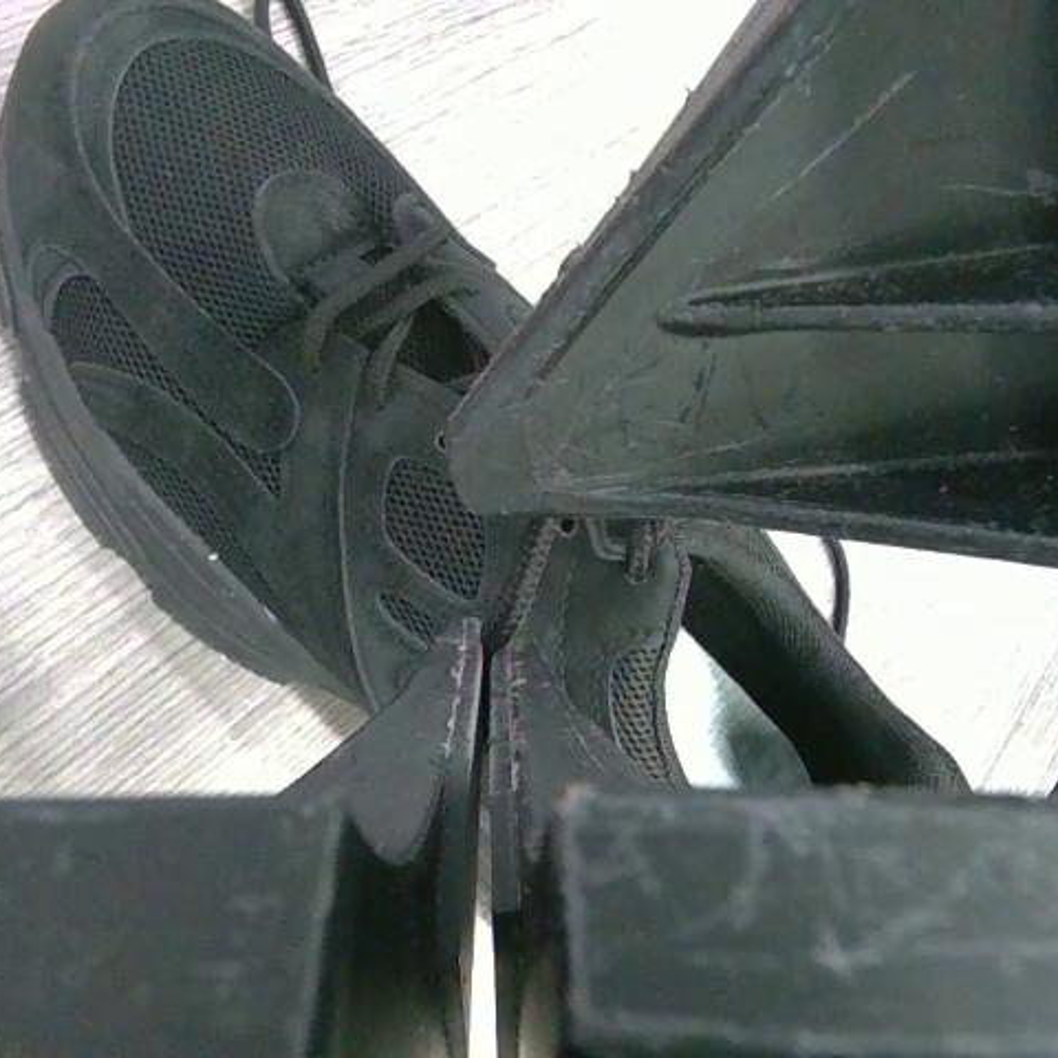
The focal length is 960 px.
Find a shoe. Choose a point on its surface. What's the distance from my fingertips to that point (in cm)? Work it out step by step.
Where the fingertips would meet: pixel (477, 649), depth ~ 14.9 cm
Shoe: pixel (261, 318), depth ~ 19.2 cm
Forward = object depth - fingertip depth = 19.2 - 14.9 = 4.3 cm
Right of the fingertips ~ -4.5 cm
Down from the fingertips ~ -6.1 cm
Distance = sqrt(forward**2 + right**2 + down**2) = sqrt(4.3**2 + (-4.5)**2 + (-6.1)**2) = 8.7 cm
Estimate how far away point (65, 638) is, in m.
0.224
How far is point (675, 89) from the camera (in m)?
0.357
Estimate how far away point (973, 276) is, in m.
0.088
